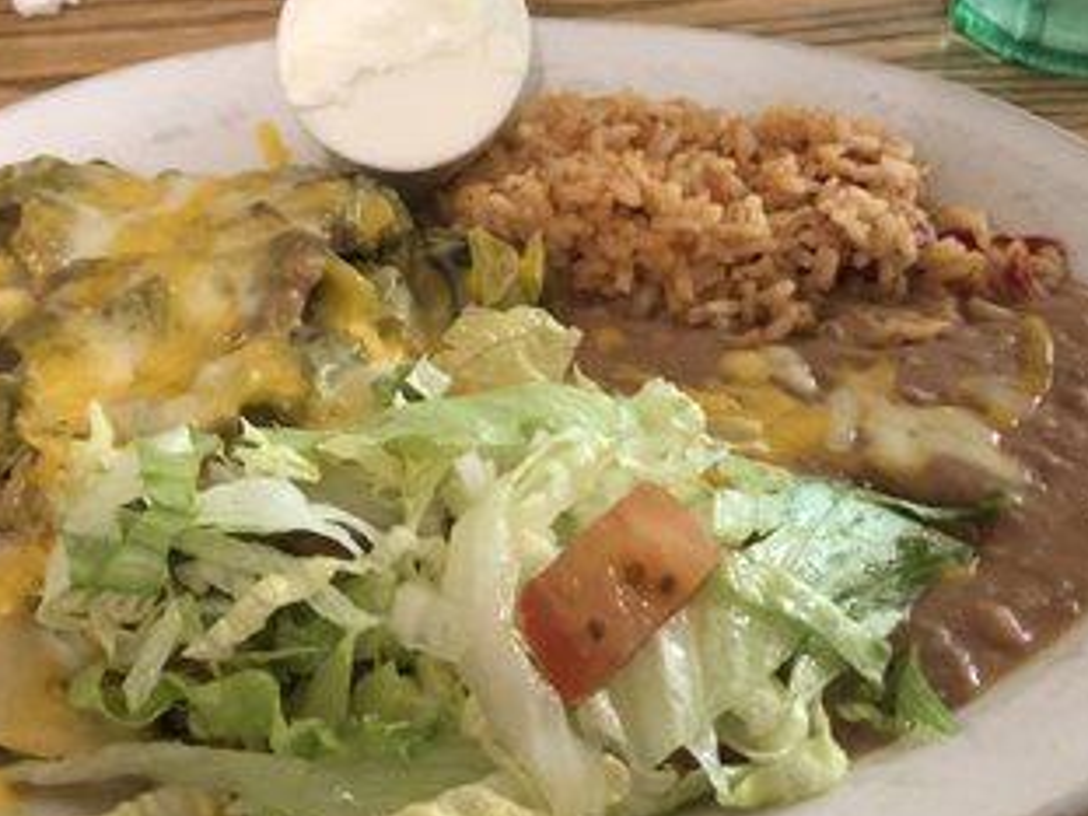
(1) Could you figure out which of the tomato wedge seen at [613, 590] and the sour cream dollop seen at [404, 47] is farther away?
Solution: the sour cream dollop
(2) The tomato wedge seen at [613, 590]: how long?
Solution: about 3.4 cm
